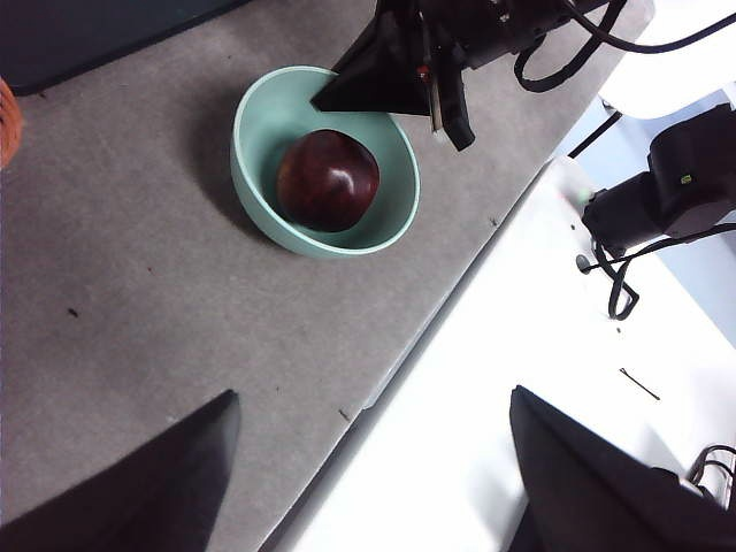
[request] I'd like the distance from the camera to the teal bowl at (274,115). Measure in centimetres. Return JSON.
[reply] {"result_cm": 33.0}
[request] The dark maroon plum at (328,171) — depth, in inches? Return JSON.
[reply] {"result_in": 11.8}
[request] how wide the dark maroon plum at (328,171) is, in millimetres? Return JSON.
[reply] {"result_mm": 57}
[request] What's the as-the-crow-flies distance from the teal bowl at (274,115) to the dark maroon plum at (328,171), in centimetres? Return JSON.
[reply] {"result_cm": 6.3}
